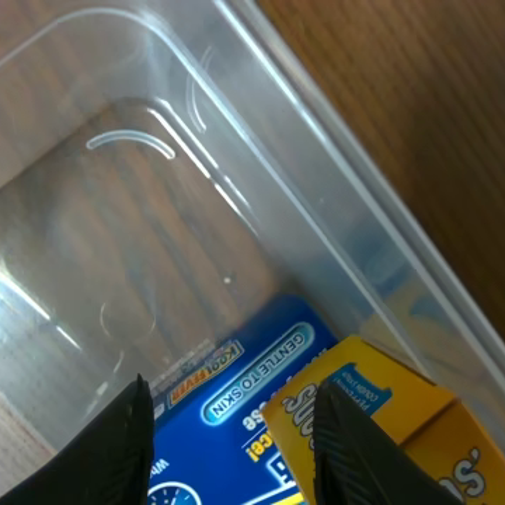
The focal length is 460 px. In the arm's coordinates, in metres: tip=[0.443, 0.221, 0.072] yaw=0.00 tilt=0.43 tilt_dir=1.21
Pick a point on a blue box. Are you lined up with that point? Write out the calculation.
Blue box: pixel (219, 467)
Going straight down, the gripper lands at: (200, 335)
Offset right in the image: about 0.004 m
Offset up in the image: about -0.036 m
Image right, in the arm's axes = (cos(yaw), sin(yaw)) = (cos(0.00), sin(0.00)) = (1.000, 0.000)
Image up, in the arm's axes = (-sin(yaw), cos(yaw)) = (0.000, 1.000)
Move = offset right * image right + offset up * image up = 0.004 * (1.000, 0.000) + (-0.036) * (0.000, 1.000) = (0.004, -0.036) m
Goal = tip + move = (0.443, 0.221) + (0.004, -0.036) = (0.447, 0.185) m
Distance to move = sqrt(0.004^2 + (-0.036)^2) = 0.036 m
Lined up (within 0.02 m)? 0.036 >= 0.02, so no
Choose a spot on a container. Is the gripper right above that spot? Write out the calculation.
Container: pixel (83, 173)
Going straight down, the gripper lands at: (200, 335)
Offset right in the image: about -0.042 m
Offset up in the image: about 0.060 m
Image right, in the arm's axes = (cos(yaw), sin(yaw)) = (cos(0.00), sin(0.00)) = (1.000, 0.000)
Image up, in the arm's axes = (-sin(yaw), cos(yaw)) = (0.000, 1.000)
Move = offset right * image right + offset up * image up = -0.042 * (1.000, 0.000) + 0.060 * (0.000, 1.000) = (-0.042, 0.060) m
Goal = tip + move = (0.443, 0.221) + (-0.042, 0.060) = (0.401, 0.281) m
Distance to move = sqrt((-0.042)^2 + 0.060^2) = 0.073 m
Lined up (within 0.02 m)? 0.073 >= 0.02, so no
